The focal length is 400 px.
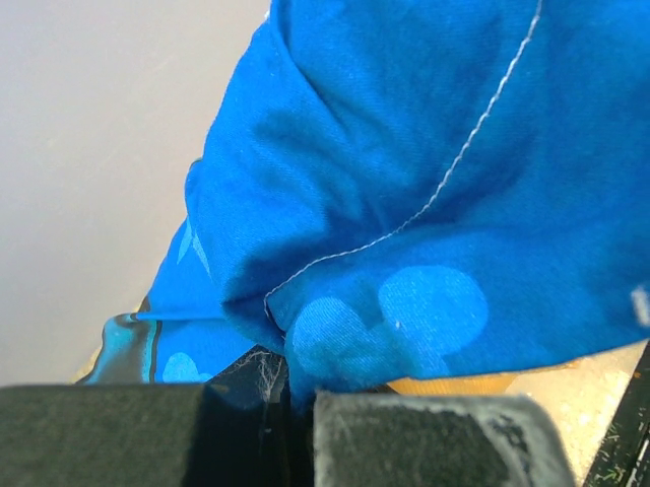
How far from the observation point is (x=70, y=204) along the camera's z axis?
0.54m

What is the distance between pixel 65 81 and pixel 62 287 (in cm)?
29.9

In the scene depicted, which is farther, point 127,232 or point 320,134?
point 127,232

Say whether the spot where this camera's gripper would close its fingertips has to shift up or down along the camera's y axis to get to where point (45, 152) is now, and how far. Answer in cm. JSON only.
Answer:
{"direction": "up", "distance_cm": 14.0}

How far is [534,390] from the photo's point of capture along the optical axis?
1.772ft

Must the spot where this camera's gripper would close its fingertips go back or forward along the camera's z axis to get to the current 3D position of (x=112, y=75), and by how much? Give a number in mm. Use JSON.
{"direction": "forward", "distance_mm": 350}

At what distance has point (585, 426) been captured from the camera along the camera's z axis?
0.51 m

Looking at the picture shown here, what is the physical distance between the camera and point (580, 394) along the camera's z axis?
1.732ft

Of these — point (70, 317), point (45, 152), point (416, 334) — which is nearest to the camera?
point (416, 334)

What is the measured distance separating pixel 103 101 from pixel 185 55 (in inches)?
5.29

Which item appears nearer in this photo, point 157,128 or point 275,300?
point 275,300

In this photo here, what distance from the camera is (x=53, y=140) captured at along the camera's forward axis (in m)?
0.48

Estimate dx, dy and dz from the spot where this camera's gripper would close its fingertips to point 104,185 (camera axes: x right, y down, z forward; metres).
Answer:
(-0.305, -0.113, 0.417)

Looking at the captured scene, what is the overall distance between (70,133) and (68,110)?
0.03 meters

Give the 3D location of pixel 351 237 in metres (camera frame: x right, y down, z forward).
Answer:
(0.006, -0.002, 0.095)

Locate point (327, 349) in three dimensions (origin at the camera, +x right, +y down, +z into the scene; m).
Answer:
(0.001, 0.021, 0.080)

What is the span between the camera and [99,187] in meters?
0.56

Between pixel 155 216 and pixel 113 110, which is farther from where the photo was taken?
pixel 155 216

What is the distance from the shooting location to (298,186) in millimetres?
95

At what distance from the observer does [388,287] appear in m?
0.08

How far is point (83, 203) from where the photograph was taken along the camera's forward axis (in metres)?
0.55

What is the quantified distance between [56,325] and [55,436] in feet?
2.34

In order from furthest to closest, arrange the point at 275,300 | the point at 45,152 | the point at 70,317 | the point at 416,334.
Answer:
1. the point at 70,317
2. the point at 45,152
3. the point at 275,300
4. the point at 416,334

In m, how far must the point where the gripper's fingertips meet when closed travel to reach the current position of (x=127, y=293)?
0.65

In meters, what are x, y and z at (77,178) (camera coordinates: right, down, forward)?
(-0.329, -0.092, 0.529)

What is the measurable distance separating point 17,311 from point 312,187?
2.089 ft

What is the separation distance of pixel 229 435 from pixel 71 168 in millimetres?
583
